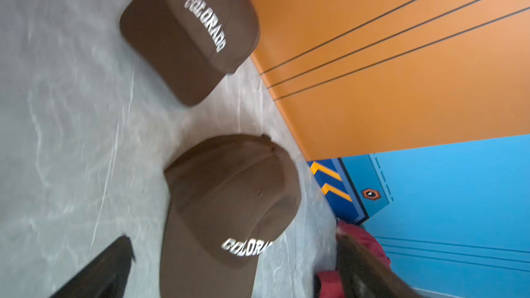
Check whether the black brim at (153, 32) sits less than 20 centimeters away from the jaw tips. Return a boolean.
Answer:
False
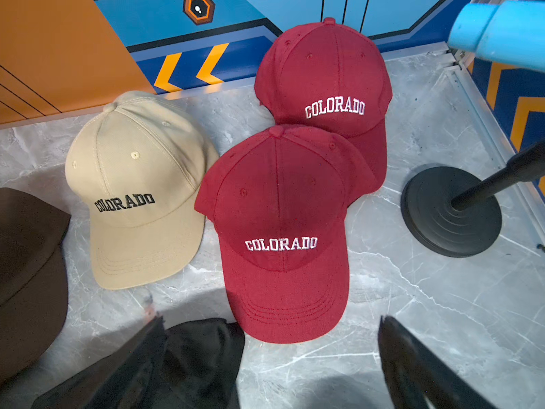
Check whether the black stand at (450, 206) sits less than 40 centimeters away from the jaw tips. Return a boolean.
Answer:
True
